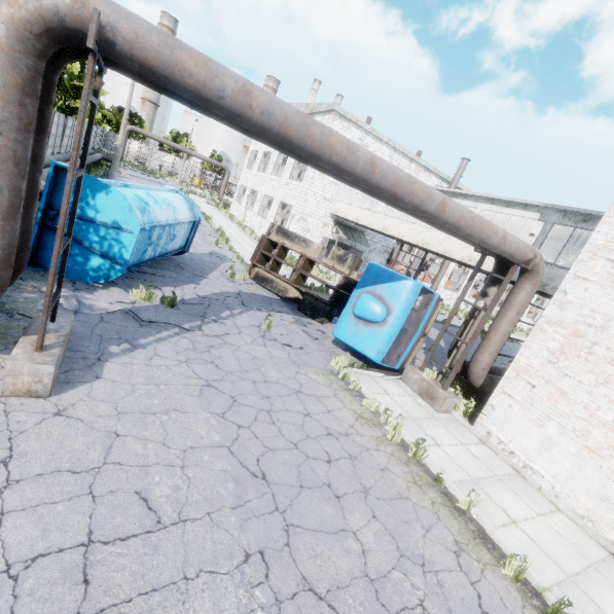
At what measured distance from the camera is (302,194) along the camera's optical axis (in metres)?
24.9

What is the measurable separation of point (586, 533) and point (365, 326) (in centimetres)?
674

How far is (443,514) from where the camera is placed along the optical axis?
19.8ft

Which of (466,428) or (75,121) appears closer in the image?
(466,428)

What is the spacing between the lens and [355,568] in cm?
443

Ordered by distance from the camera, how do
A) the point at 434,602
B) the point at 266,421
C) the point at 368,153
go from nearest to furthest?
the point at 434,602
the point at 368,153
the point at 266,421

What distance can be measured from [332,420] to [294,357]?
2665mm

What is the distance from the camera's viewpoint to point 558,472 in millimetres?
7997

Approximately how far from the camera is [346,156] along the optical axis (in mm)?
5529

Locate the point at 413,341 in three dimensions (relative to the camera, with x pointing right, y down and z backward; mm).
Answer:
(3584, 1168, -11168)

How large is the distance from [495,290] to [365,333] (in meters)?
4.27

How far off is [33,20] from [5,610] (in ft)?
18.7

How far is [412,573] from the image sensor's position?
471 centimetres

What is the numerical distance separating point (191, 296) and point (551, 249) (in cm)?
4636

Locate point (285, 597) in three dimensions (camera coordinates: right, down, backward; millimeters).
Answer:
(-250, 3290, -3781)

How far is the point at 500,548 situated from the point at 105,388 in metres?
7.36

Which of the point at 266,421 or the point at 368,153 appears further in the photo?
the point at 266,421

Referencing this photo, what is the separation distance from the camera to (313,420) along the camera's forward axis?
7162 millimetres

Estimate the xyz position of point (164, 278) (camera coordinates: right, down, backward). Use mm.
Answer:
(-5045, -1020, -11467)

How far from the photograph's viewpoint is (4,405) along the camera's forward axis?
15.0 ft

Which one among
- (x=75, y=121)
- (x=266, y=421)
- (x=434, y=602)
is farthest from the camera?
(x=75, y=121)

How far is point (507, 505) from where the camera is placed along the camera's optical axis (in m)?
7.07

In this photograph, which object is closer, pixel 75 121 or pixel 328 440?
pixel 328 440
